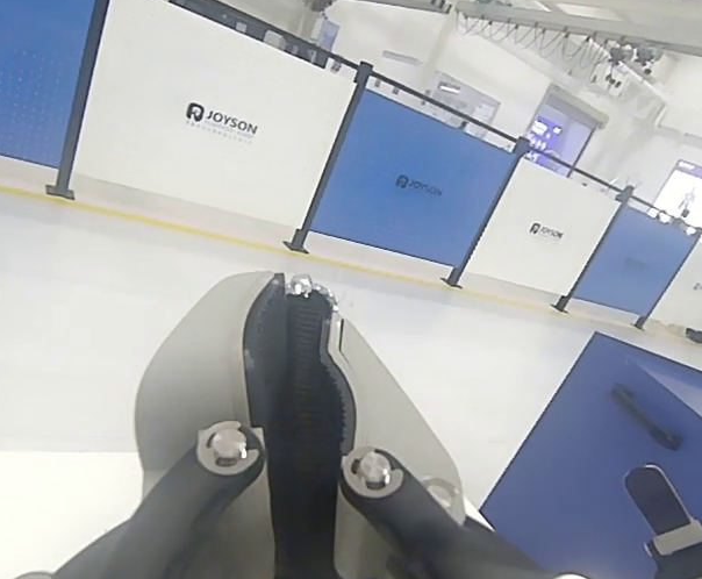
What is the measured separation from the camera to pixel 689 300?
17.266 feet

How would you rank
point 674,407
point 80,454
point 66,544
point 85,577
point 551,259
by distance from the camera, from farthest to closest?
point 551,259
point 674,407
point 80,454
point 66,544
point 85,577

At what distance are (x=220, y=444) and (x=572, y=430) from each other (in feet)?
3.261

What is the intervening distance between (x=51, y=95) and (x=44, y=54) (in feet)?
0.596

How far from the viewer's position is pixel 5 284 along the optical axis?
184.2 cm

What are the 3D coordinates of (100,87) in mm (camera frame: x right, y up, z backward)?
(-1212, 980, -2651)

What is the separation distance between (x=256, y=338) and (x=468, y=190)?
3.851 metres

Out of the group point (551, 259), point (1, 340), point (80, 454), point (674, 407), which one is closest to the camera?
point (80, 454)

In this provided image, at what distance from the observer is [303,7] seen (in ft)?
20.239

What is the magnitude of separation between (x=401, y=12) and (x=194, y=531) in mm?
6881

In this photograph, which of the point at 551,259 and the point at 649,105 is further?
the point at 649,105

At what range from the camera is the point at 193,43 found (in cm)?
274.3

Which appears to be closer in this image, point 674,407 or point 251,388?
point 251,388

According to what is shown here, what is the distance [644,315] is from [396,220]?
112.08 inches

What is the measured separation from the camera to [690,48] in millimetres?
5721

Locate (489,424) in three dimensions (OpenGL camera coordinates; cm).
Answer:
(61.0, -59.5, -245.7)

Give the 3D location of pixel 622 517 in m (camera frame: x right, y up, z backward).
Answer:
(0.407, -0.342, -0.830)

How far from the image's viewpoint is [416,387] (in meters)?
2.493

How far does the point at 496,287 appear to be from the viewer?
4455mm

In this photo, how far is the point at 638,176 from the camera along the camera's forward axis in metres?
6.541

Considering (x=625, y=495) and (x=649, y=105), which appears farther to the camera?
(x=649, y=105)

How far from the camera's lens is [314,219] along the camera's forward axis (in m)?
3.458

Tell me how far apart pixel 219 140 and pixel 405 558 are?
3.132 meters
